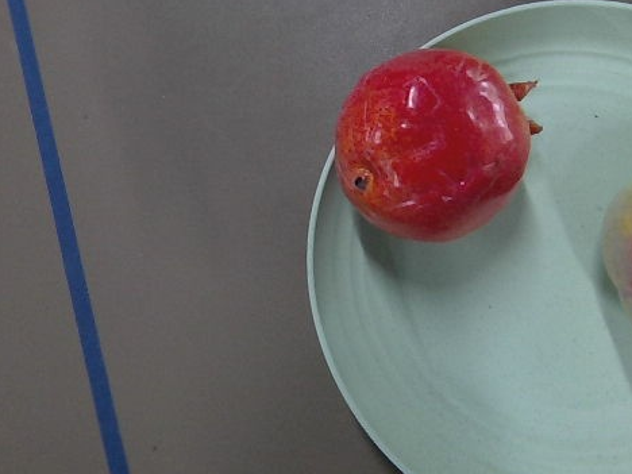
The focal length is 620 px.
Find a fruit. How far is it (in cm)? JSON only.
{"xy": [432, 135], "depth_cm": 22.7}
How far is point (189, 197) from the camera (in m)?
0.321
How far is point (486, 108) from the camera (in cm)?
23.2
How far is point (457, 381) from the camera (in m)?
0.279
